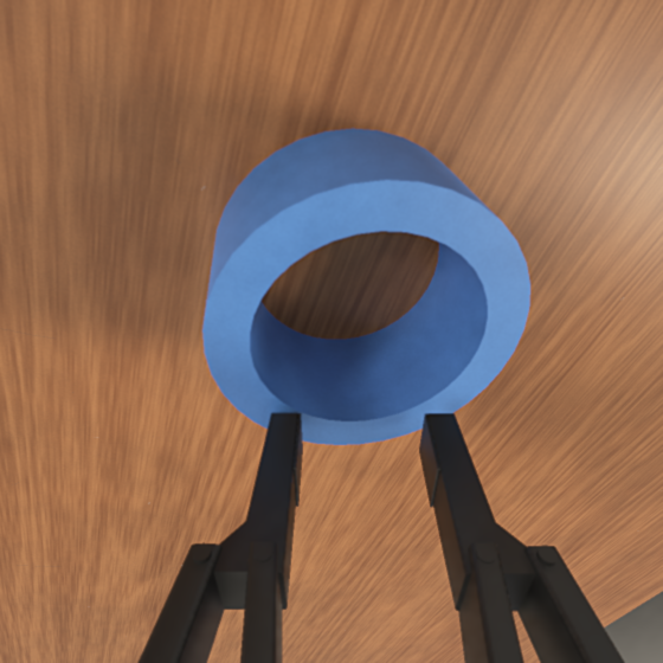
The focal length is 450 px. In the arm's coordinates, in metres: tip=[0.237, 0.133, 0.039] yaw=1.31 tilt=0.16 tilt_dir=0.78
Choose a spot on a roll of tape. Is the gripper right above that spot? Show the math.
Roll of tape: at (390, 359)
Where the gripper would land: (338, 335)
Gap right in the image: about 0.019 m
Gap up in the image: about 0.001 m
Image right, in the arm's axes = (cos(yaw), sin(yaw)) = (cos(1.31), sin(1.31)) = (0.258, 0.966)
Image up, in the arm's axes = (-sin(yaw), cos(yaw)) = (-0.966, 0.258)
Move = gap right * image right + gap up * image up = 0.019 * (0.258, 0.966) + 0.001 * (-0.966, 0.258) = (0.004, 0.019) m
New position = tip + move = (0.237, 0.133) + (0.004, 0.019) = (0.241, 0.152) m
Distance to move = sqrt(0.004^2 + 0.019^2) = 0.019 m
Lined up (within 0.02 m)? 0.019 < 0.02, so yes
